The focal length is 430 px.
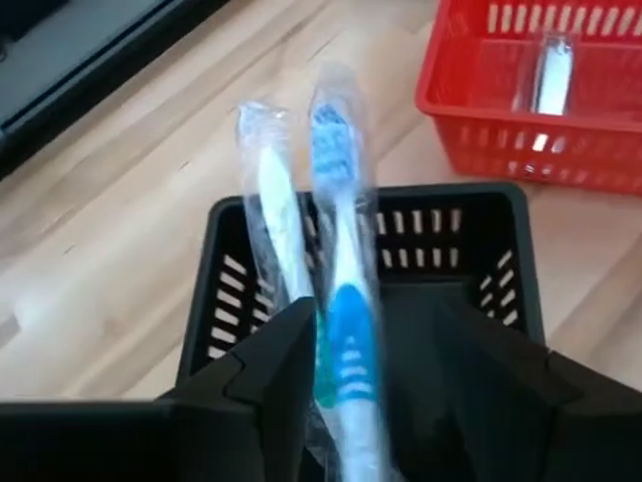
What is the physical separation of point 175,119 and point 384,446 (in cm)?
22.2

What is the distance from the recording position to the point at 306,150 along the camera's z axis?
9.29 inches

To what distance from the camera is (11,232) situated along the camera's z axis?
0.26 meters

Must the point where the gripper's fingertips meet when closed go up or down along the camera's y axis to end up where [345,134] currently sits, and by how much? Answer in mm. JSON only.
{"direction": "up", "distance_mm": 55}

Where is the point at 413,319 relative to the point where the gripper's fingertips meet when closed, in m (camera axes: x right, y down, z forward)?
(0.025, 0.013, 0.073)

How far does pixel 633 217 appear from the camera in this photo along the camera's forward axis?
0.586 feet

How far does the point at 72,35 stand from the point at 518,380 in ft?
1.19

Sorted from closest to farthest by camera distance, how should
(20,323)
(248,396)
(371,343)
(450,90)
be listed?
(248,396) < (371,343) < (450,90) < (20,323)

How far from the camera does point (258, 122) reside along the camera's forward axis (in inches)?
6.16

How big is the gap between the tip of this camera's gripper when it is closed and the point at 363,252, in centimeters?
3.8

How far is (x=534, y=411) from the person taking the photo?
61 mm

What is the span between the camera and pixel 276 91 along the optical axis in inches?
10.24

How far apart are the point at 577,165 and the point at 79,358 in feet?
0.80

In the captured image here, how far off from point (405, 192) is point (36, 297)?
0.681 ft

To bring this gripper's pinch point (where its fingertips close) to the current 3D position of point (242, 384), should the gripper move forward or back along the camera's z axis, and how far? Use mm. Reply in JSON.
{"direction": "back", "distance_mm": 44}

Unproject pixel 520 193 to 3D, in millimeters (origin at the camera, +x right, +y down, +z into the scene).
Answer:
(65, -15, 138)

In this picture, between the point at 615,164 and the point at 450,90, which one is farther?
the point at 450,90

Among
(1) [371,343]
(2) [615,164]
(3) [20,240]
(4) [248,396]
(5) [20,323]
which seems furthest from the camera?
(3) [20,240]

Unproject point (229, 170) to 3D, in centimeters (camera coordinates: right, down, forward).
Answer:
(-5.0, -3.9, 24.3)

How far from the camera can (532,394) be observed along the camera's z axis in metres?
0.06

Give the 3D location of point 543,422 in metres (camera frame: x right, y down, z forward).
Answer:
(0.031, 0.025, 0.059)

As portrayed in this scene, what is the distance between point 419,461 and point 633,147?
13.9 cm

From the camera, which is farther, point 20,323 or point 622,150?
point 20,323

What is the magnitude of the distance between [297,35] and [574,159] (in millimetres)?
187

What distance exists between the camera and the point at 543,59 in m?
0.21

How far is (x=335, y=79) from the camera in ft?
0.83

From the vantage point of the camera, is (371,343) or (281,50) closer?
(371,343)
